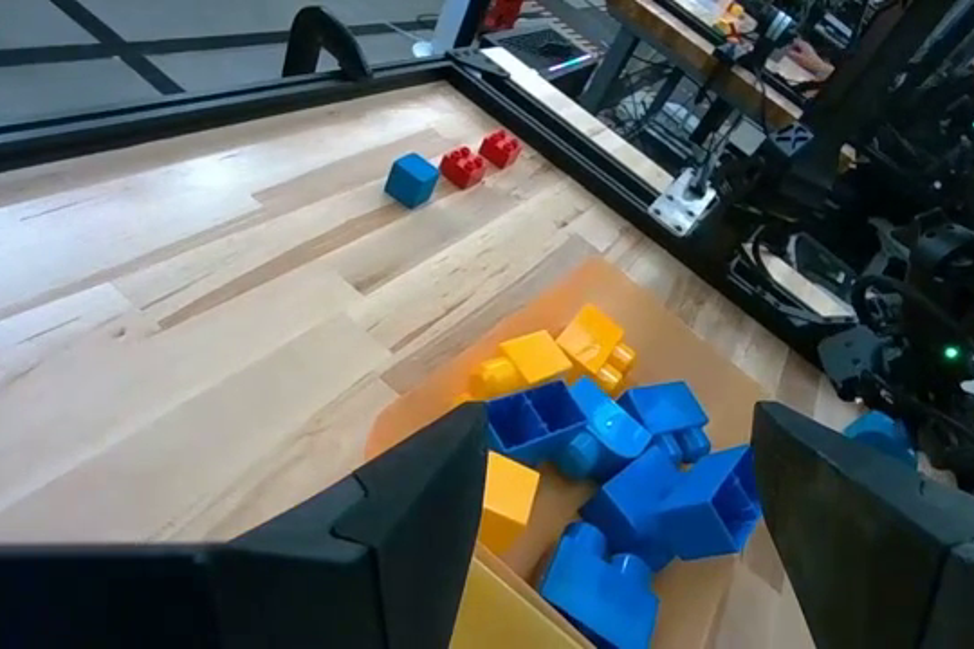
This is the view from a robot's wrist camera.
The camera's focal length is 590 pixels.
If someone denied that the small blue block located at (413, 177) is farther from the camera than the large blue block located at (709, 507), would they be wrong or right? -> wrong
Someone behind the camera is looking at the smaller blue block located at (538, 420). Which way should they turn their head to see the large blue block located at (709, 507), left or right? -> right
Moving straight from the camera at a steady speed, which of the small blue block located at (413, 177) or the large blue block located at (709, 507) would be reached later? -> the small blue block
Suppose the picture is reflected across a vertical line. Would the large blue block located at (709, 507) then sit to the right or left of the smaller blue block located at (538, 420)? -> left
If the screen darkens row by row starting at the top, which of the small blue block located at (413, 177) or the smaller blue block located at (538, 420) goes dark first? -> the small blue block
